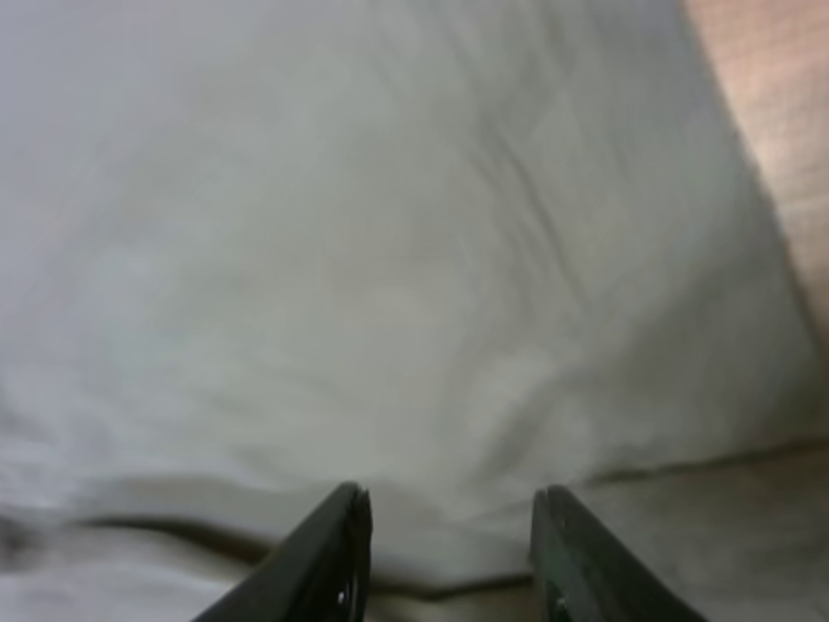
By how much should the gripper move forward to bring its tips level with the grey fabric located at (334, 260) in inches? Answer: 3.9 inches
what's the side-to-side gap from the fingers to the grey fabric located at (334, 260)
[inches] Answer: Left by 1.5 inches
